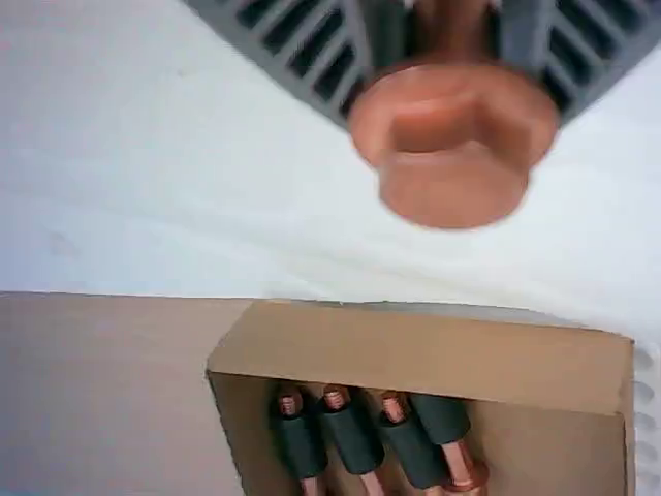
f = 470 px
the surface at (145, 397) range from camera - 0.24 meters.
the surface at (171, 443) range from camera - 0.24 meters.
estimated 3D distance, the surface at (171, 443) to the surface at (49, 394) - 0.07 meters.
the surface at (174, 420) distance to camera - 0.25 meters.
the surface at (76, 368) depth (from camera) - 0.24 meters.
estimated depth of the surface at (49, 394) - 0.24 meters.
